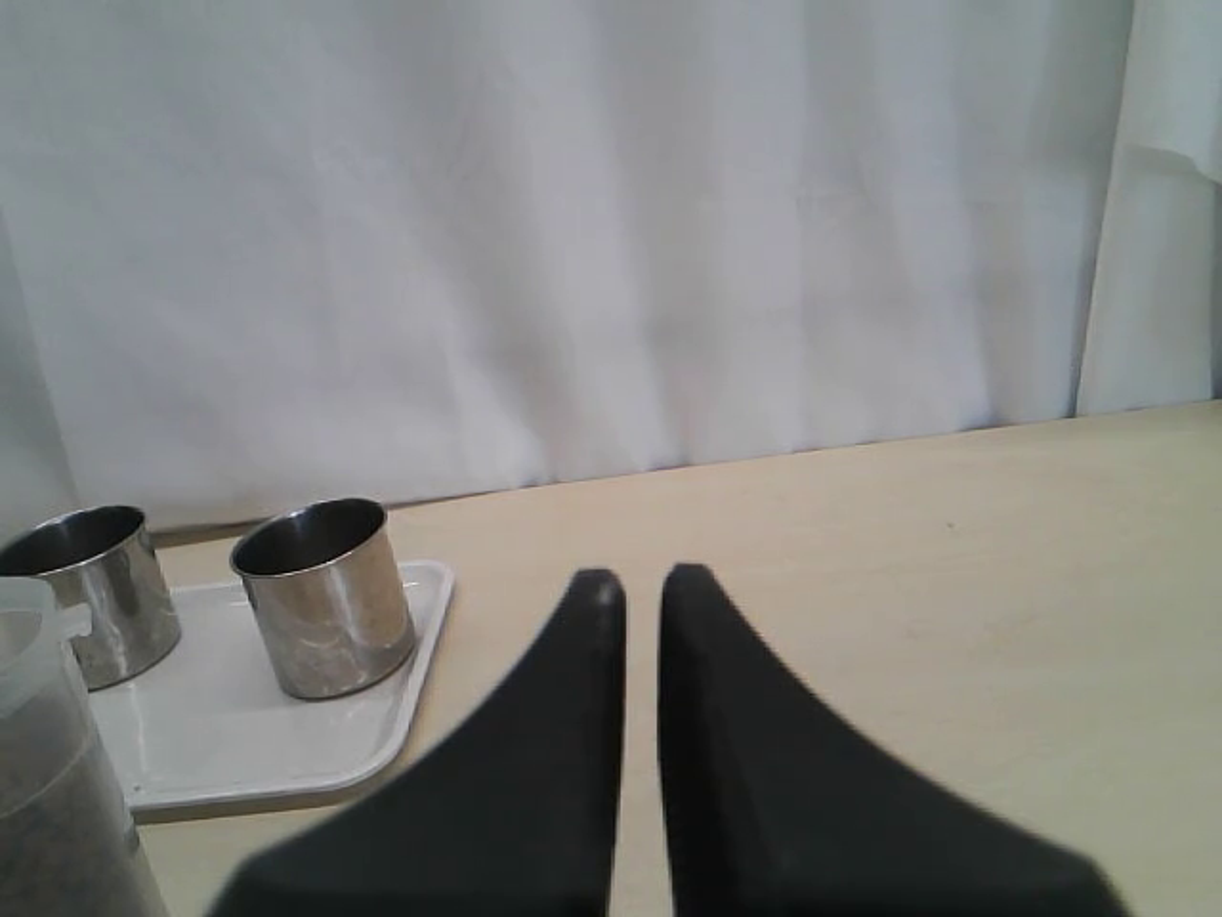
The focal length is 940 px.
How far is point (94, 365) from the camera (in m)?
0.667
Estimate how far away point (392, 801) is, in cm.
6.6
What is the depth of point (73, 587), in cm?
52.2
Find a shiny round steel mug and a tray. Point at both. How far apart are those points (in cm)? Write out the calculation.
Shiny round steel mug: pixel (354, 612), depth ≈ 50.2 cm
Tray: pixel (201, 730), depth ≈ 49.9 cm
Difference across the image ≈ 10.0 cm
Depth difference = 50.2 − 49.9 = 0.3 cm
Distance = √(difference across the image² + depth difference²) = √(10.0² + 0.3²) = 10.0 cm
